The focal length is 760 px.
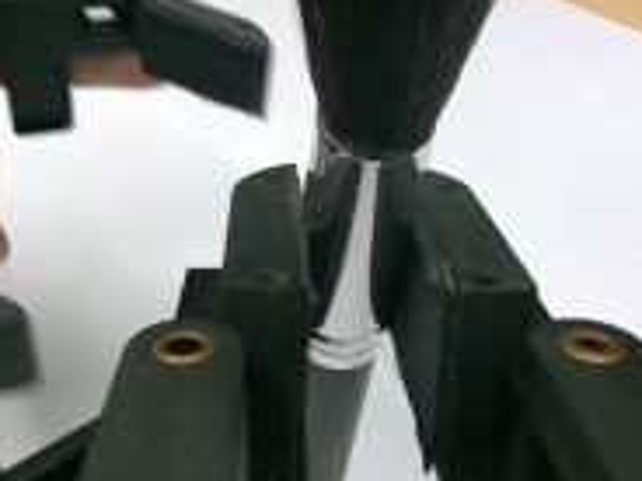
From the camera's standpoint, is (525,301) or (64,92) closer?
(525,301)

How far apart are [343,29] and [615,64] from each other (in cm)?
39.9

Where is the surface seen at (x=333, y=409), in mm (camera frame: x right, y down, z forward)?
(2, 25, 114)

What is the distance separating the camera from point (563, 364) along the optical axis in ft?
0.225

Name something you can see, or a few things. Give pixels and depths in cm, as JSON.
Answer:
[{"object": "makeup brush", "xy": [364, 165], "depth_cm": 8.1}]

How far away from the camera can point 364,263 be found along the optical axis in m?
0.087

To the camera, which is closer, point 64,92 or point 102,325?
point 64,92

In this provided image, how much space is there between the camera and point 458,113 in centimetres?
40.2

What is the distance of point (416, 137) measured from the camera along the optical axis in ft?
0.264

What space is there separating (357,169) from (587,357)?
0.029m

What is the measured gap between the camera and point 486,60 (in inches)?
17.42

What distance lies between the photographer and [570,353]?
0.231ft

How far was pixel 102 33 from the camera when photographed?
0.199 metres

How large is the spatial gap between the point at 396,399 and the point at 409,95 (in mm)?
205

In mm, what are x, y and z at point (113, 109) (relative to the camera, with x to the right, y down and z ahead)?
(-121, -76, 431)

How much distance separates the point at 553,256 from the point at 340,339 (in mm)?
238

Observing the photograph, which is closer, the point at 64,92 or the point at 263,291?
the point at 263,291

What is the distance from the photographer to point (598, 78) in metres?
0.417
